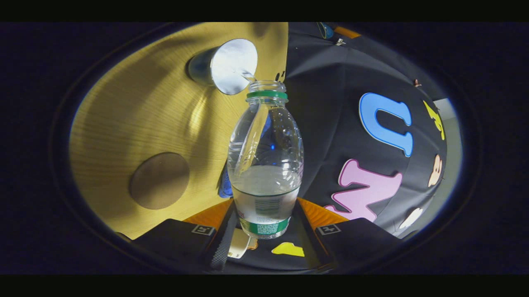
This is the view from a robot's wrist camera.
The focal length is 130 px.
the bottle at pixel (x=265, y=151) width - 6.2 cm
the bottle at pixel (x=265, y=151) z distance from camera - 9.0 cm
